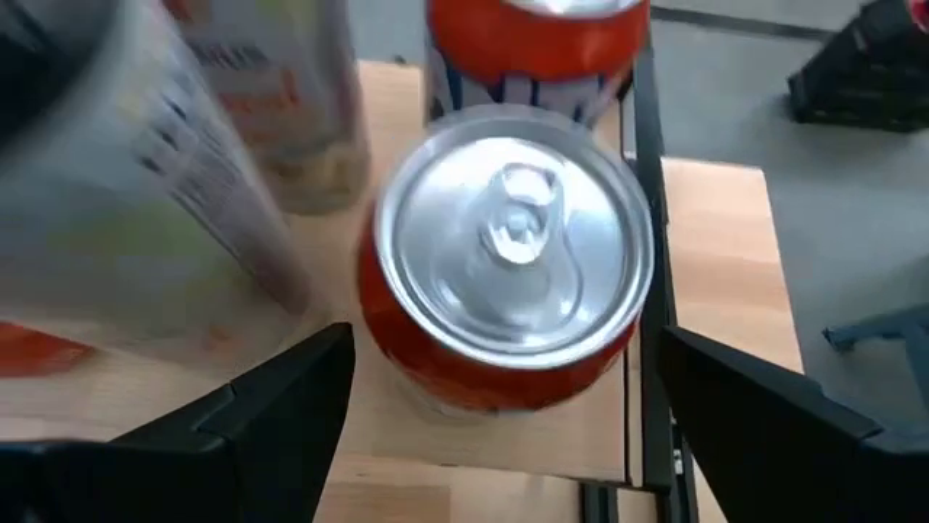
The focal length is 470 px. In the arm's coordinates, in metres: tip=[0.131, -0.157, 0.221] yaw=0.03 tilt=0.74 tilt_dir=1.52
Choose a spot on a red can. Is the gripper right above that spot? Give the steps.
Red can: pixel (507, 262)
Going straight down, the gripper lands at: (519, 342)
Offset right in the picture ≈ -0.006 m
Offset up in the picture ≈ 0.011 m
Picture right, in the arm's axes = (cos(yaw), sin(yaw)) = (cos(0.03), sin(0.03)) = (1.000, 0.030)
Picture up, in the arm's axes = (-sin(yaw), cos(yaw)) = (-0.030, 1.000)
Move = offset right × picture right + offset up × picture up = -0.006 × (1.000, 0.030) + 0.011 × (-0.030, 1.000) = (-0.006, 0.011) m
Goal = tip + move = (0.131, -0.157) + (-0.006, 0.011) = (0.125, -0.146) m
Length of the move = √((-0.006)² + 0.011²) = 0.013 m
Lined up (within 0.02 m)? 0.013 < 0.02, so yes
